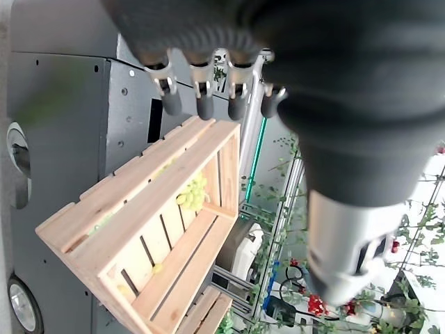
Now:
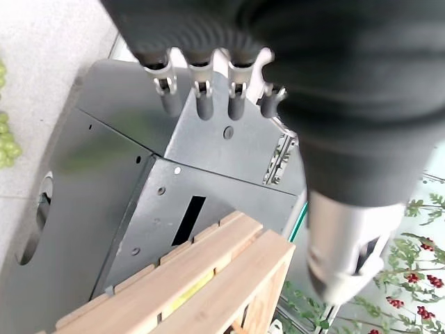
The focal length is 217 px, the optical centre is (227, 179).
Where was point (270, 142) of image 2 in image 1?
hidden
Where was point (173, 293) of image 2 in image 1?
[159, 164]
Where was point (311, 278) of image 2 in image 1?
on the gripper
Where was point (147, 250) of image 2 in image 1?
[129, 146]
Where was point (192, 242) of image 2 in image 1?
[163, 139]
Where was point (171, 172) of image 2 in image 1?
[127, 74]
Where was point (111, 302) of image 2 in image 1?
[114, 179]
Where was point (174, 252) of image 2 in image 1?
[151, 147]
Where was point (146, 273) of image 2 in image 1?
[134, 161]
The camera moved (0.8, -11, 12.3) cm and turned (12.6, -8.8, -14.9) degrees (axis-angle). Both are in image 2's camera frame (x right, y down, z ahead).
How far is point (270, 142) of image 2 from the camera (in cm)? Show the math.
Match in image 1: hidden, so can't triangulate
Depth ≈ 45.9 cm
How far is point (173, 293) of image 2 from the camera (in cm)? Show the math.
Match in image 1: (159, 164)
Lens distortion: small
With the camera's turn undone = (159, 164) rotated by (-12.6, 8.8, 14.9) degrees = (194, 199)
Parallax in y = 199 - 293 = -94 px
Pixels from centre = 199 - 179 = 20 px
Depth = (focal length · move down - pixels from centre · move ahead) / parallax = (217 · (-11) - 20 · 12.3) / (-94) = (-2387 - 246) / (-94) = -2633 / (-94) = 28.0 cm
